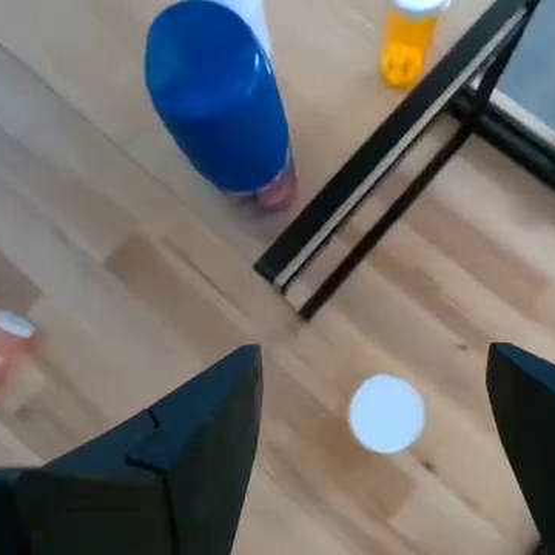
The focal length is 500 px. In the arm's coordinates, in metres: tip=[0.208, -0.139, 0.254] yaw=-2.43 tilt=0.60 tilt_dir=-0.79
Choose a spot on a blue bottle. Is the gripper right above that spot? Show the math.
Blue bottle: pixel (210, 71)
Where the gripper would land: (369, 388)
Offset right in the image ≈ -0.053 m
Offset up in the image ≈ 0.093 m
Image right, in the arm's axes = (cos(yaw), sin(yaw)) = (cos(-2.43), sin(-2.43)) = (-0.757, -0.653)
Image up, in the arm's axes = (-sin(yaw), cos(yaw)) = (0.653, -0.757)
Move = offset right × image right + offset up × image up = -0.053 × (-0.757, -0.653) + 0.093 × (0.653, -0.757) = (0.101, -0.036) m
Goal = tip + move = (0.208, -0.139) + (0.101, -0.036) = (0.309, -0.175) m
Distance to move = √(0.101² + (-0.036)²) = 0.107 m
Lined up (within 0.02 m)? 0.107 ≥ 0.02, so no
